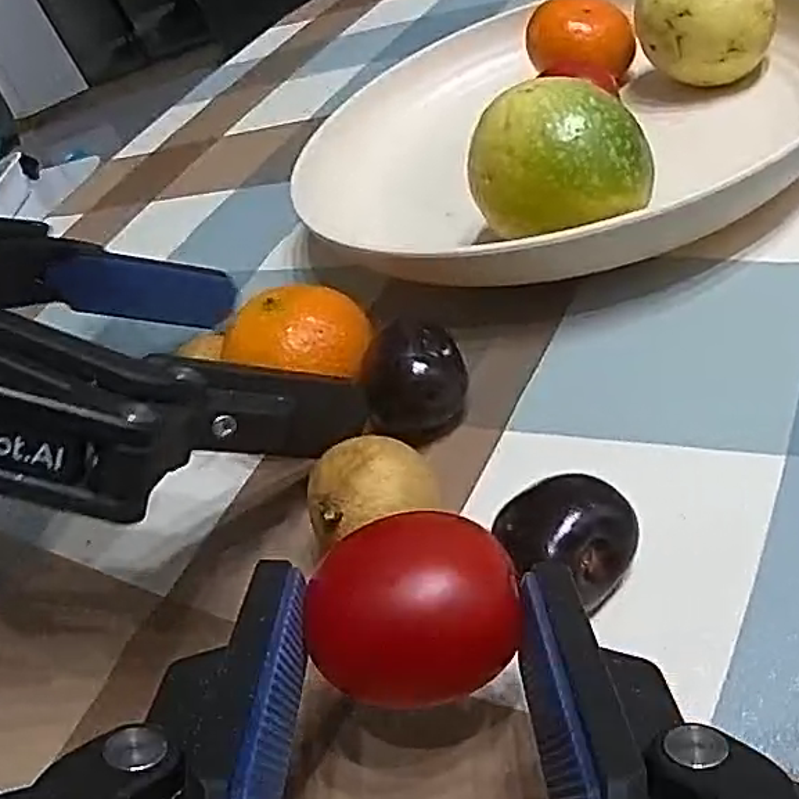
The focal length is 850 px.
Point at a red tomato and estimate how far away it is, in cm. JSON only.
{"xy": [411, 619], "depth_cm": 11.4}
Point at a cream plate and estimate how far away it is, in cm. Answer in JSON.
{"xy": [381, 182], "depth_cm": 32.0}
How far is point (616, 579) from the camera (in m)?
0.15
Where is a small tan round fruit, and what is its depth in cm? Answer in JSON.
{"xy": [373, 475], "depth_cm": 17.3}
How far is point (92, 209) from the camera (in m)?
0.48
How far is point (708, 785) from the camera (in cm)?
6.8
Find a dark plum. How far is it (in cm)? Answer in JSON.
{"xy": [573, 519], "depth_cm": 15.3}
